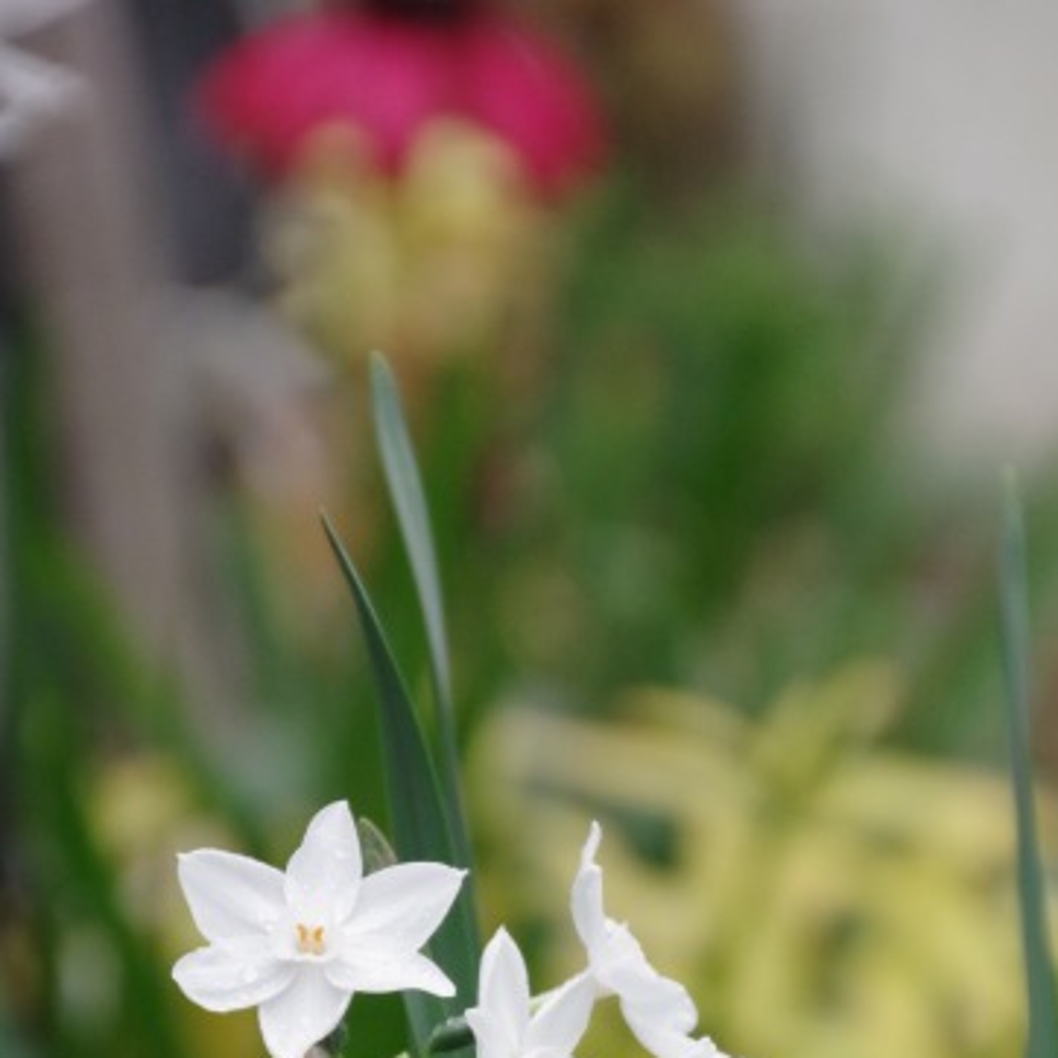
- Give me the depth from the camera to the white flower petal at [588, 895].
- 434 mm
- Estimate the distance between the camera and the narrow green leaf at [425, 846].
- 486 mm
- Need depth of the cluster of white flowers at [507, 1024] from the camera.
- 425 mm
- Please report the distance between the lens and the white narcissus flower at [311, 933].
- 432 mm
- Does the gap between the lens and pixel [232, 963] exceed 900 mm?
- No
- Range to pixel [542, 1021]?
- 431 mm
